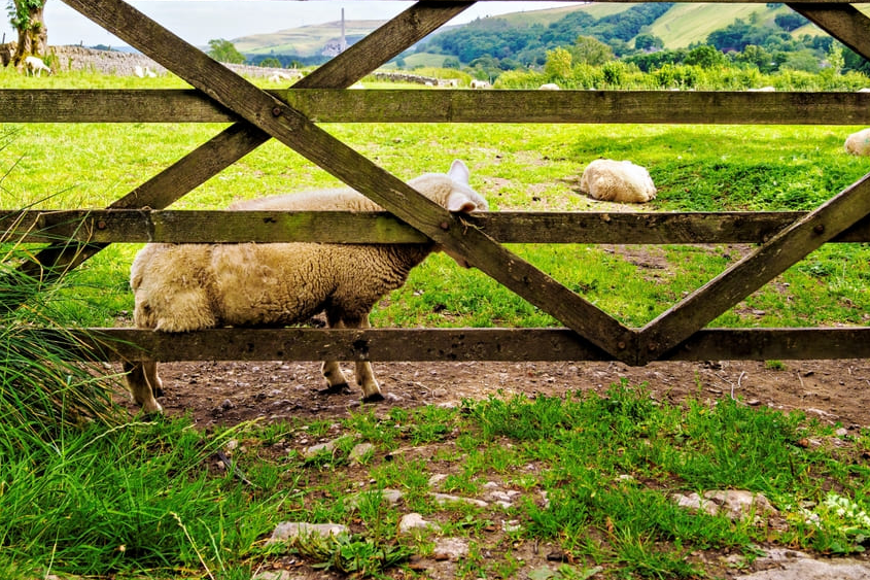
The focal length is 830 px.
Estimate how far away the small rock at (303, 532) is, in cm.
339.8
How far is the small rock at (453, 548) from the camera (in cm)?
331.2
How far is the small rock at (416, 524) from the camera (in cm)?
350.2
